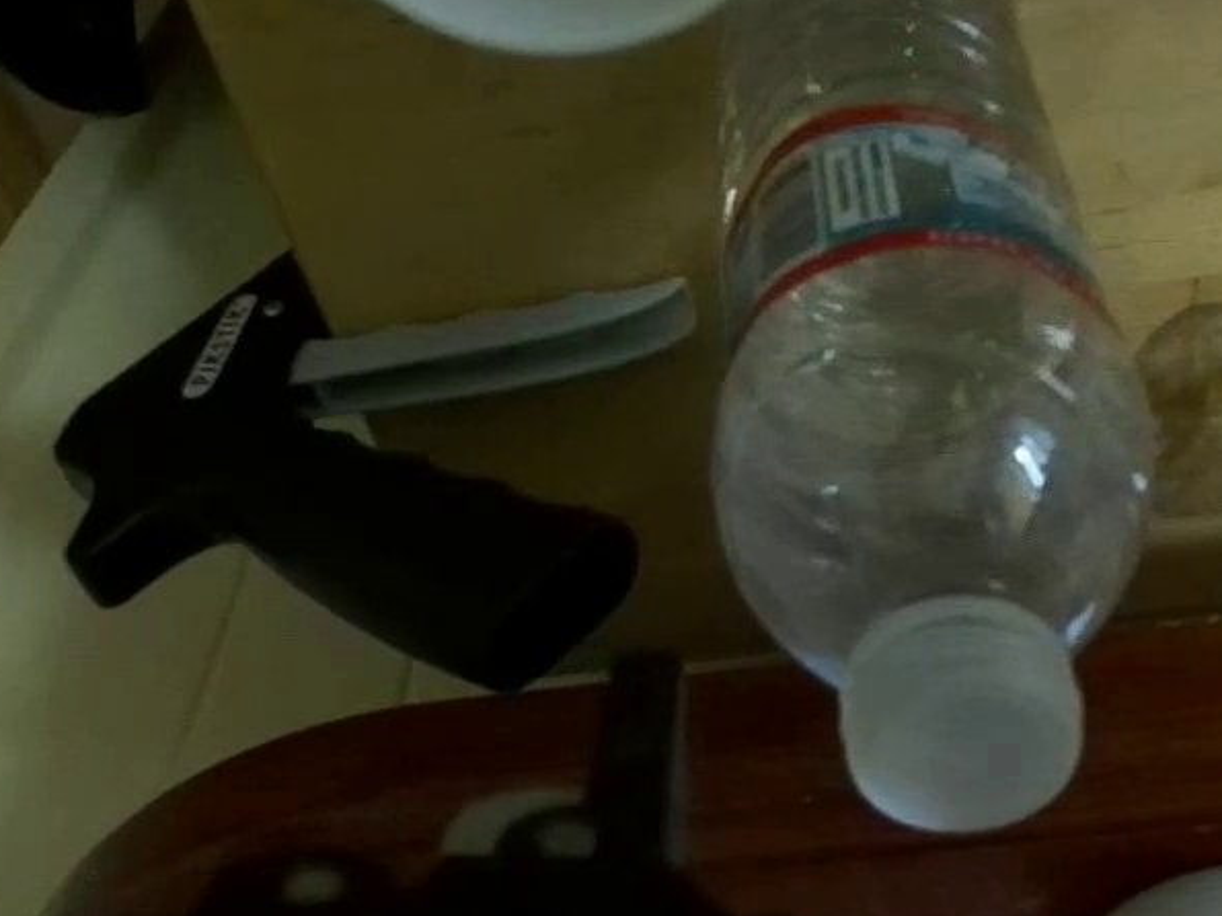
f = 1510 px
> To grasp the white cap located at (962,717), what opening width is needed?
0.028 meters
> depth of the white cap located at (962,717)
0.173 meters
